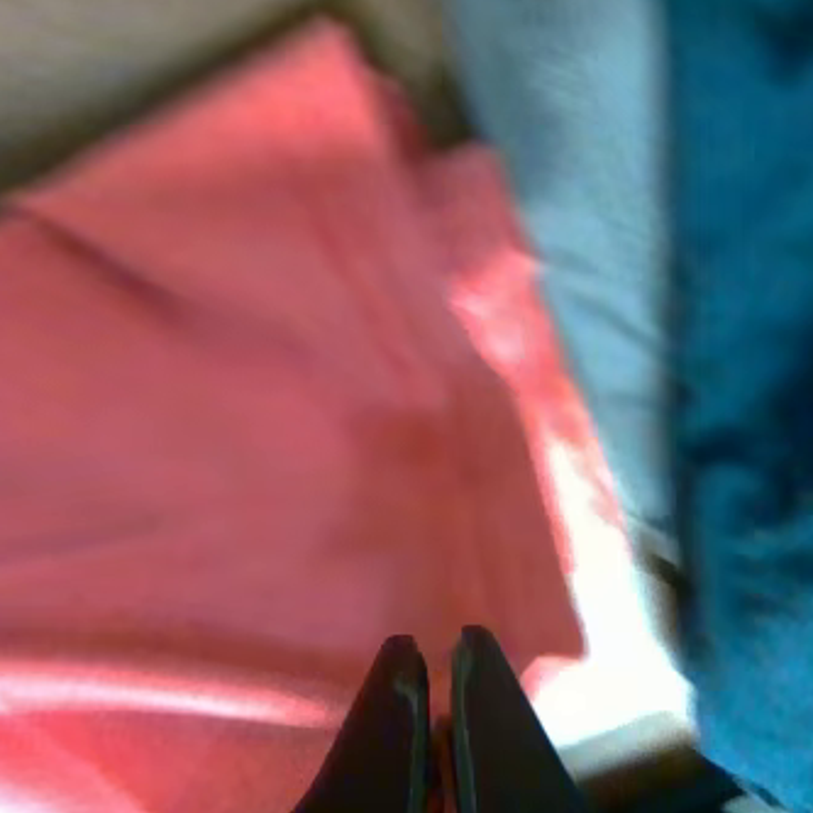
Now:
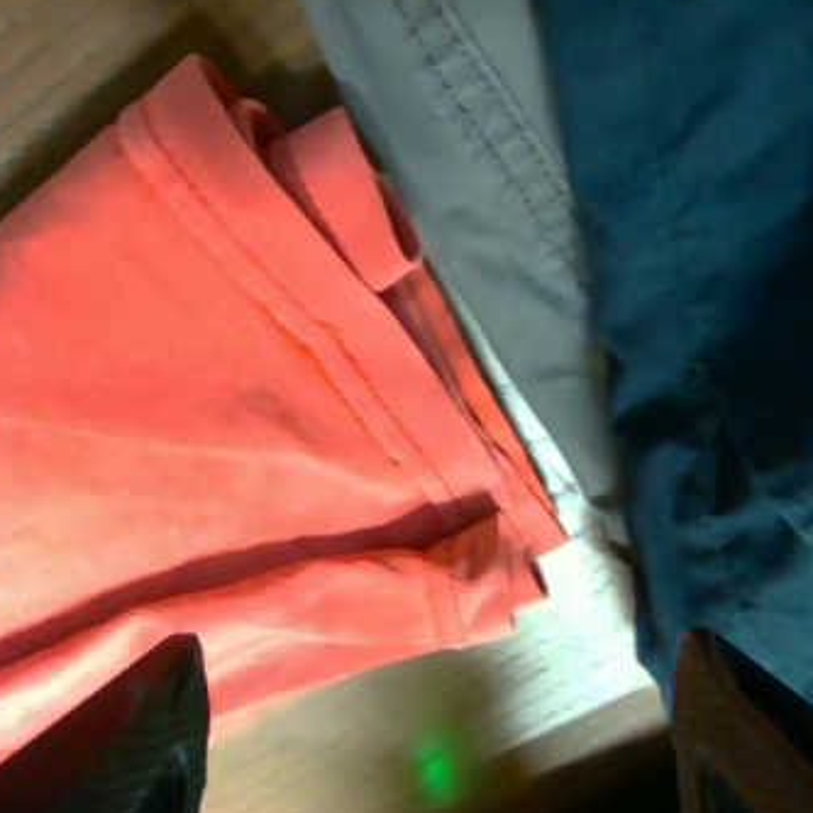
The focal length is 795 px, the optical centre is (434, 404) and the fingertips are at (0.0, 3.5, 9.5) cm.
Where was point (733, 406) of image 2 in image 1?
[791, 437]
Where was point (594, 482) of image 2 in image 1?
[653, 503]
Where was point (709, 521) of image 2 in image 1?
[759, 534]
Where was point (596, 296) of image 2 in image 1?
[677, 338]
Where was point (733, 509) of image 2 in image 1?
[782, 523]
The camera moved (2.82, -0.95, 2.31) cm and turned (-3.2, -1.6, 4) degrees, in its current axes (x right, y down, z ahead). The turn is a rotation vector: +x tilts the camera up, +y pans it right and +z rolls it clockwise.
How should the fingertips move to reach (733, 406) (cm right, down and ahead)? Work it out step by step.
Same point in image 1: (791, 437)
Lens distortion: small
Without the rotation = (791, 437) rotated by (3.2, 1.6, -4) degrees = (818, 367)
Parallax in x = 818 - 733 = 85 px
Pixels from centre = 818 - 434 = 384 px
Depth = (focal length * move right - pixels from centre * move ahead) / parallax = (795 * 2.82 - 384 * 2.31) / 85 = (2241.9 - 887.04) / 85 = 1354.86 / 85 = 15.9 cm
Right of the camera = (x - centre x) * depth / focal length = (733 - 434) * 15.9 / 795 = 6.0 cm
Down from the camera = (y - centre y) * depth / focal length = (406 - 404) * 15.9 / 795 = 0.0 cm
From the fingertips = (right, down, depth) - fingertips = (6.0, 0.0, 15.9) - (0.0, 3.5, 9.5) = (6.0, -3.5, 6.4) cm
Would closing now pinch that exact spot? no
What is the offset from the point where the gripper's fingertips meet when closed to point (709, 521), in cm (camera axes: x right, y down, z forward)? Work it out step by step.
Same point in image 1: (759, 534)
Lens distortion: small
Without the rotation = (759, 534) rotated by (3.2, 1.6, -4) degrees = (790, 466)
Parallax in x = 790 - 709 = 81 px
Pixels from centre = 790 - 434 = 356 px
Depth = (focal length * move right - pixels from centre * move ahead) / parallax = (795 * 2.82 - 356 * 2.31) / 81 = (2241.9 - 822.36) / 81 = 1419.54 / 81 = 17.5 cm
Right of the camera = (x - centre x) * depth / focal length = (709 - 434) * 17.5 / 795 = 6.1 cm
Down from the camera = (y - centre y) * depth / focal length = (521 - 404) * 17.5 / 795 = 2.6 cm
From the fingertips = (right, down, depth) - fingertips = (6.1, 2.6, 17.5) - (0.0, 3.5, 9.5) = (6.1, -0.9, 8.0) cm
Would closing now pinch that exact spot? no
